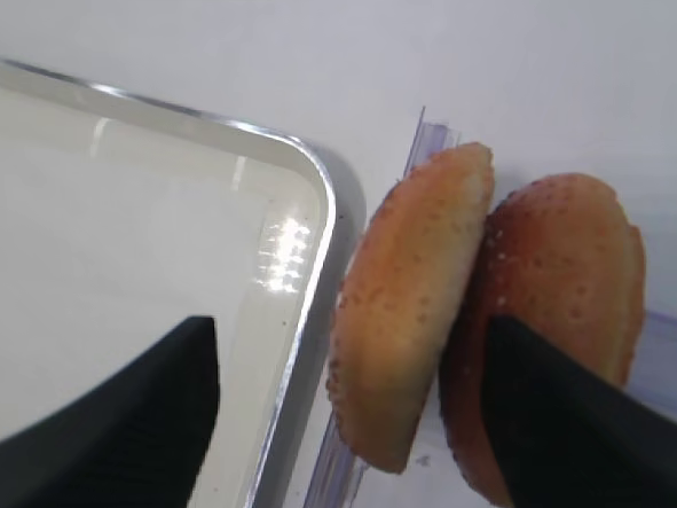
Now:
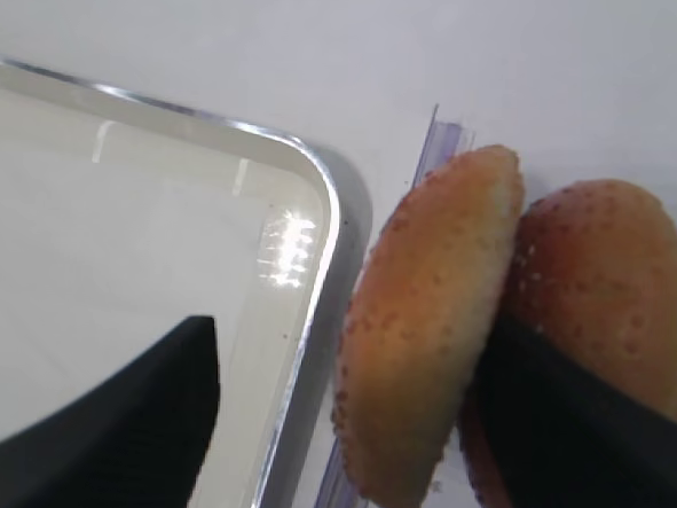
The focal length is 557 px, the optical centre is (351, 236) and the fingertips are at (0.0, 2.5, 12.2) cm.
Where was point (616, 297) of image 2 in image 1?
[566, 271]
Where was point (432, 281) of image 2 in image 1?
[413, 260]
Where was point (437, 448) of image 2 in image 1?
[418, 404]
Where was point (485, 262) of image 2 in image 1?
[458, 243]
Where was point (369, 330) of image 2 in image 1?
[358, 303]
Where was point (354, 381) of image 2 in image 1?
[345, 349]
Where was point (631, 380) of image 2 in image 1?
[576, 340]
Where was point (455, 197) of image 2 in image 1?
[434, 188]
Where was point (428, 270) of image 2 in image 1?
[410, 250]
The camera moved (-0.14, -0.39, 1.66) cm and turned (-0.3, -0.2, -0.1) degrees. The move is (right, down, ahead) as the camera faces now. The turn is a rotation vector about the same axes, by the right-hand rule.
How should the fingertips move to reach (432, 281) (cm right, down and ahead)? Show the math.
Match in image 1: (413, 260)
Lens distortion: small
Corrected for the turn = (413, 260) rotated by (0.3, 0.2, 0.1) degrees = (415, 257)
Shift in y = 257 - 281 = -24 px
Pixels from centre = 257 - 236 = 21 px
Depth = (focal length * move down - pixels from centre * move ahead) / shift = (557 * (-0.39) - 21 * 1.66) / (-24) = (-217.23 - 34.86) / (-24) = -252.09 / (-24) = 10.5 cm
Right of the camera = (x - centre x) * depth / focal length = (432 - 351) * 10.5 / 557 = 1.5 cm
Down from the camera = (y - centre y) * depth / focal length = (281 - 236) * 10.5 / 557 = 0.8 cm
Offset = (right, down, depth) - fingertips = (1.5, 0.8, 10.5) - (0.0, 2.5, 12.2) = (1.5, -1.7, -1.7) cm
Between the fingers? no
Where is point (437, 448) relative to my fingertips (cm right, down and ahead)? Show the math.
Match in image 1: (418, 404)
Lens distortion: small
Corrected for the turn = (418, 404) rotated by (0.3, 0.2, 0.1) degrees = (420, 401)
Shift in y = 401 - 448 = -47 px
Pixels from centre = 401 - 236 = 165 px
Depth = (focal length * move down - pixels from centre * move ahead) / shift = (557 * (-0.39) - 165 * 1.66) / (-47) = (-217.23 - 273.9) / (-47) = -491.13 / (-47) = 10.4 cm
Right of the camera = (x - centre x) * depth / focal length = (437 - 351) * 10.4 / 557 = 1.6 cm
Down from the camera = (y - centre y) * depth / focal length = (448 - 236) * 10.4 / 557 = 4.0 cm
Offset = (right, down, depth) - fingertips = (1.6, 4.0, 10.4) - (0.0, 2.5, 12.2) = (1.6, 1.5, -1.8) cm
Between the fingers? yes
